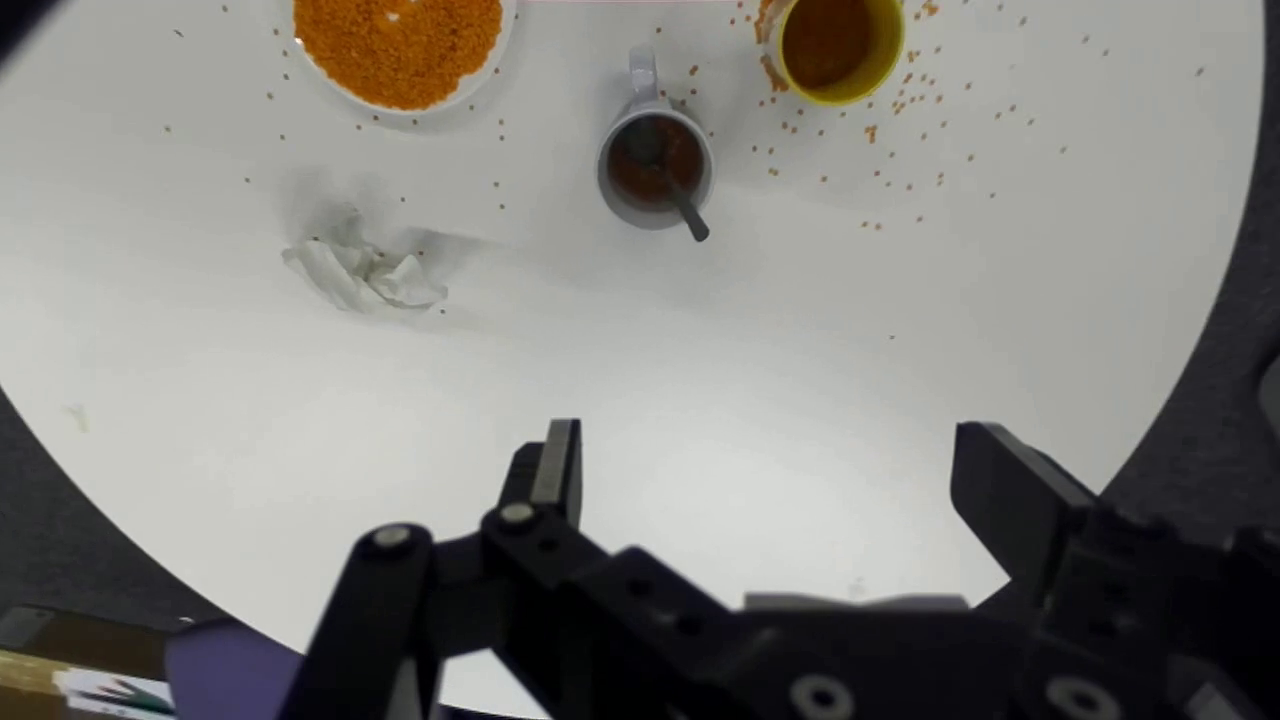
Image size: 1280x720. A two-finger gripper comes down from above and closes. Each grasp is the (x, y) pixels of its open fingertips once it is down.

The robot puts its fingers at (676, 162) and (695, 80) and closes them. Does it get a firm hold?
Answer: Yes

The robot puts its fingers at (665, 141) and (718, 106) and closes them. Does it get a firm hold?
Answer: Yes

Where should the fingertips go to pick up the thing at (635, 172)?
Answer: [[609, 109], [724, 149]]

